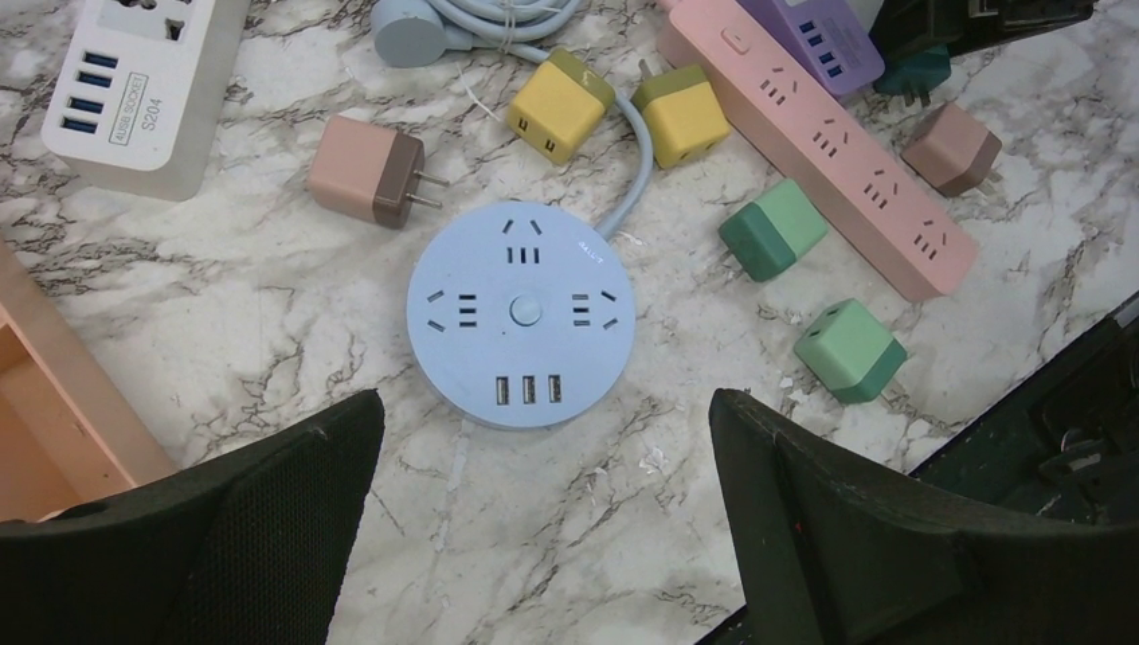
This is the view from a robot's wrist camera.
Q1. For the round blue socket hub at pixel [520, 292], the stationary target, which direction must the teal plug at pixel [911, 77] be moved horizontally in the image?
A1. left

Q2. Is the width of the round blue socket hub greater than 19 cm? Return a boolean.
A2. false

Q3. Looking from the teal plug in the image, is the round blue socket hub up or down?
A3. down

